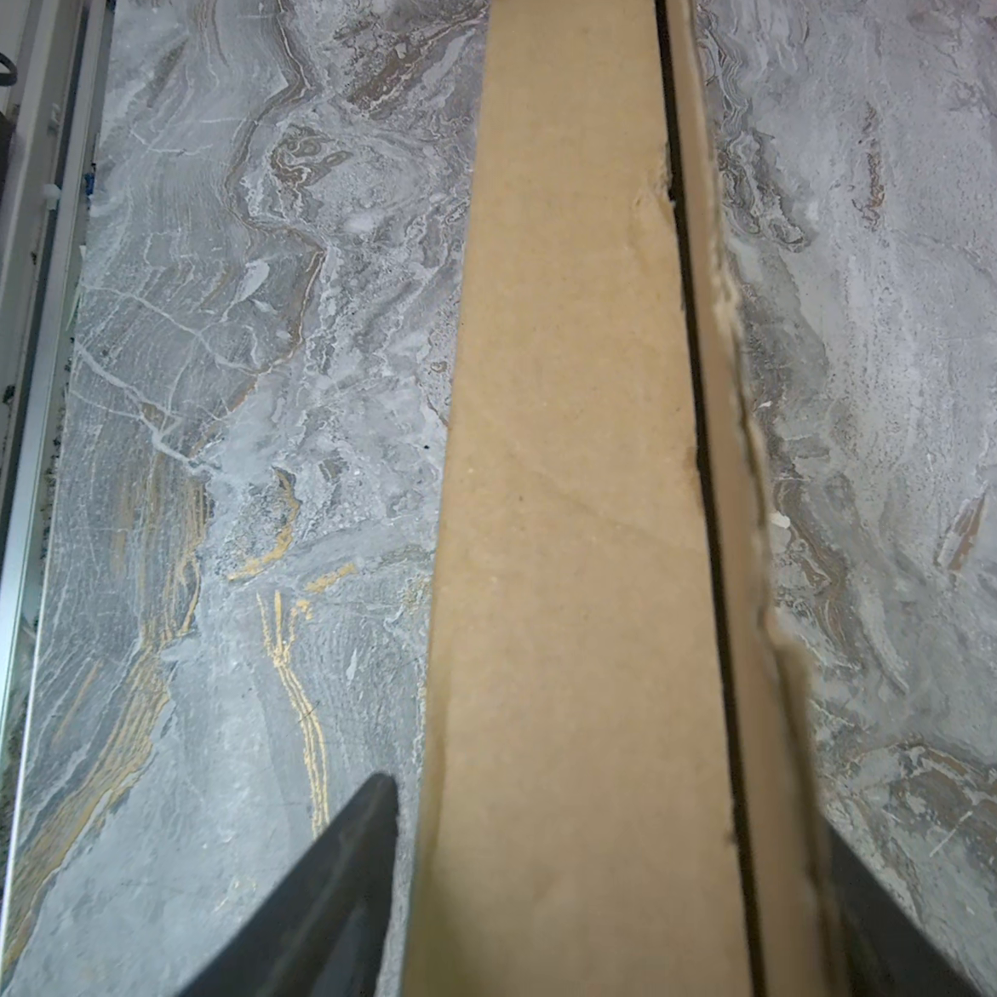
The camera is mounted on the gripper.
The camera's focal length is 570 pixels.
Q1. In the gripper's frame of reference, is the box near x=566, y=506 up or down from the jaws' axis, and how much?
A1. 3.4 centimetres up.

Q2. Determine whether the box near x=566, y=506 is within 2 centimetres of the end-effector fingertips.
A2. No.

